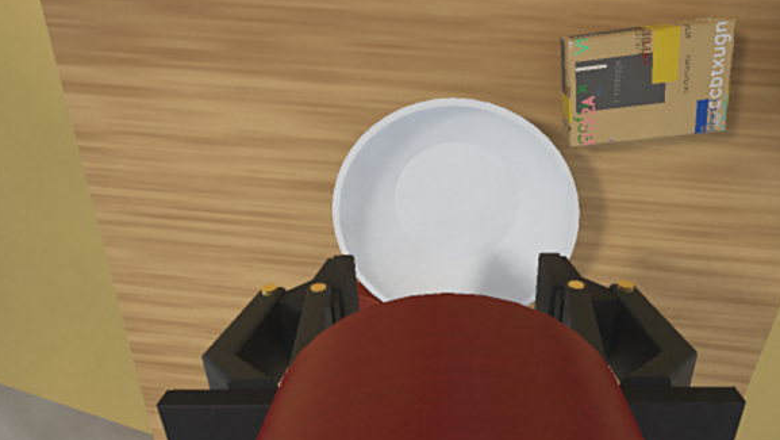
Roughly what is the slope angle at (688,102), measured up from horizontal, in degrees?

0°

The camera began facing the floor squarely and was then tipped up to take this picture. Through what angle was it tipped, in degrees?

26°

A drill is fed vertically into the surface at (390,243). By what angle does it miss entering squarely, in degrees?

34°

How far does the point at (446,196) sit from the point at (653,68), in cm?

11 cm

